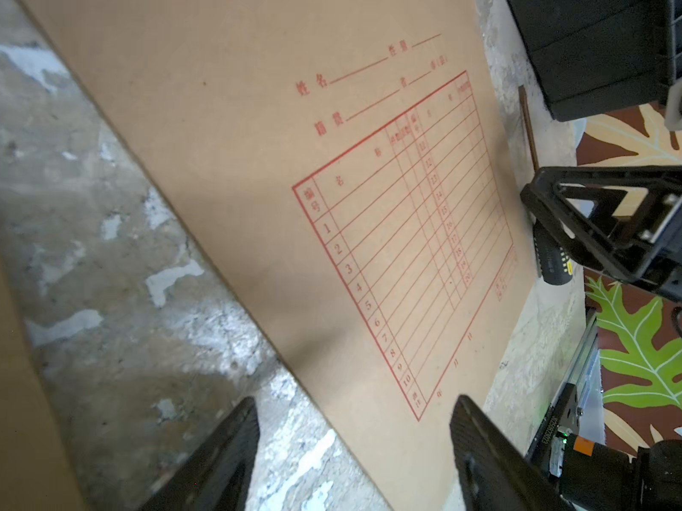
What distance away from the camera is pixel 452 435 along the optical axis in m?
0.095

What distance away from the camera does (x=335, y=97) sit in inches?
5.07

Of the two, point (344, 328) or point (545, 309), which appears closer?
point (344, 328)

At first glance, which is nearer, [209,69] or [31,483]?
[31,483]

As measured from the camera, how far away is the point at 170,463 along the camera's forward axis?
0.305ft

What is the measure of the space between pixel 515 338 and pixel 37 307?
311 mm

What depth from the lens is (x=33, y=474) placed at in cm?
7.2

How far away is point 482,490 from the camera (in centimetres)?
7.8

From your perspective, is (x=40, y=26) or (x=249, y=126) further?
(x=249, y=126)

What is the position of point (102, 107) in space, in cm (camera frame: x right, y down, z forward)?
(-6.4, -3.8, 8.2)

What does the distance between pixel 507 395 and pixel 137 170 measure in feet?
0.989

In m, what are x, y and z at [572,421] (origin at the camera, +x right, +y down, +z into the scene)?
(0.300, 0.202, 0.353)

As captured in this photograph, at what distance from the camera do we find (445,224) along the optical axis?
18.3 cm

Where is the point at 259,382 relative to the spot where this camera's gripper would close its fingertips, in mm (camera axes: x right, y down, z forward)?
(-37, -5, 14)

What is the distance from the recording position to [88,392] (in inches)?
3.20

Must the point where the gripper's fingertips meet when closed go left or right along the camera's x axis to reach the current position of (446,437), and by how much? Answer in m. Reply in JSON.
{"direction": "right", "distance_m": 0.064}

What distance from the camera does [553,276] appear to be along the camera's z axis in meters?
0.285

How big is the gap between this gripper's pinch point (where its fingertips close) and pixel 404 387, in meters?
0.074

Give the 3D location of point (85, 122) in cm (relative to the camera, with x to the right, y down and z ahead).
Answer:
(-6.7, -3.3, 8.0)

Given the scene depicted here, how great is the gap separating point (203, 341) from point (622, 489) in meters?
0.386

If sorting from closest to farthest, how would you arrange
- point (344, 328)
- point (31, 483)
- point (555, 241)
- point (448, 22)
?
point (31, 483) → point (344, 328) → point (448, 22) → point (555, 241)

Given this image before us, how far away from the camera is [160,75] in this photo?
9.0 centimetres

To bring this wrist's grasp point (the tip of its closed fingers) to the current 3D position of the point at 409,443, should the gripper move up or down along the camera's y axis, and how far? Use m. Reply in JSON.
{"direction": "down", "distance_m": 0.052}

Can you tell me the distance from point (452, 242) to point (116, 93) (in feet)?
0.579

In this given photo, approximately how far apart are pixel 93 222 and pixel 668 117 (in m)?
0.336

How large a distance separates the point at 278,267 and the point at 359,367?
63 mm

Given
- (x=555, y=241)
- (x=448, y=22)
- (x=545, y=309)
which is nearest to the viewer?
(x=448, y=22)
